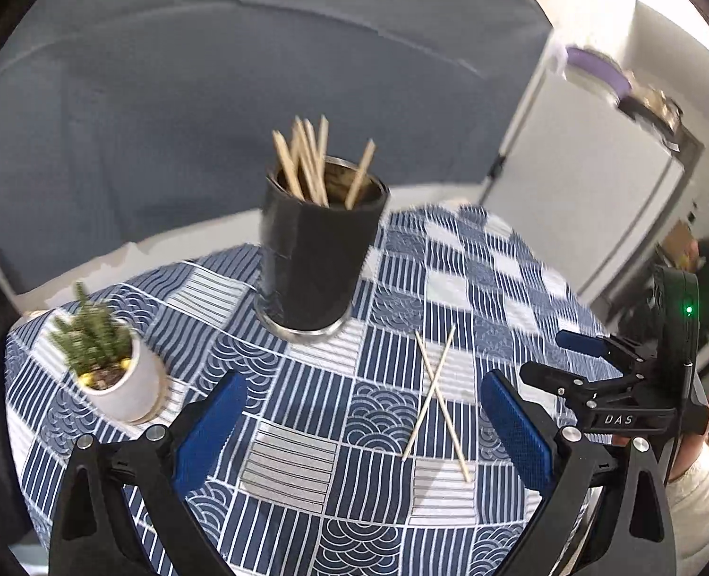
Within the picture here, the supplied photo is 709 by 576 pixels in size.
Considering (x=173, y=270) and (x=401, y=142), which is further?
(x=401, y=142)

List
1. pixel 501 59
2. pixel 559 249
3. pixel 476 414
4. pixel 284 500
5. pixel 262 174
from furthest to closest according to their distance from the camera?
pixel 559 249 > pixel 501 59 > pixel 262 174 > pixel 476 414 > pixel 284 500

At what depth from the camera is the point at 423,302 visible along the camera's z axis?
400mm

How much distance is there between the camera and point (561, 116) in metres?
0.597

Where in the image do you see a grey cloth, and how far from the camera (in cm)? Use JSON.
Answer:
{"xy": [174, 101], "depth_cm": 23.1}

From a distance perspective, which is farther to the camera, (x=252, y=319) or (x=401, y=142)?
(x=401, y=142)

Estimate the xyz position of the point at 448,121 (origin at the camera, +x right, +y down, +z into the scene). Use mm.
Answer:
(201, -362, 532)

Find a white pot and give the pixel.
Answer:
(112, 375)

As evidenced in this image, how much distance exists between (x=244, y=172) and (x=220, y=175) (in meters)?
0.037

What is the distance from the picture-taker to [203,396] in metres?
0.231

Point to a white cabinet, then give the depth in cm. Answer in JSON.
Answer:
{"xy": [589, 171], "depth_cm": 59.5}

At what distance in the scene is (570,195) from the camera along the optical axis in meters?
0.673

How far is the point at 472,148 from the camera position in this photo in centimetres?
66.0

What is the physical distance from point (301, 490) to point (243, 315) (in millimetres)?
193

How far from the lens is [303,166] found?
0.835ft

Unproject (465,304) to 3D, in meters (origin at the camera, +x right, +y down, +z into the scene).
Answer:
(0.170, 0.024, 0.422)

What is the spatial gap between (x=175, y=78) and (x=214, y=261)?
239mm

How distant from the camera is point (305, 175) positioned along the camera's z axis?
0.852 ft

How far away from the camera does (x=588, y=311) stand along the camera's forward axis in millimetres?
522

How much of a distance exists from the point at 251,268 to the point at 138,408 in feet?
0.735
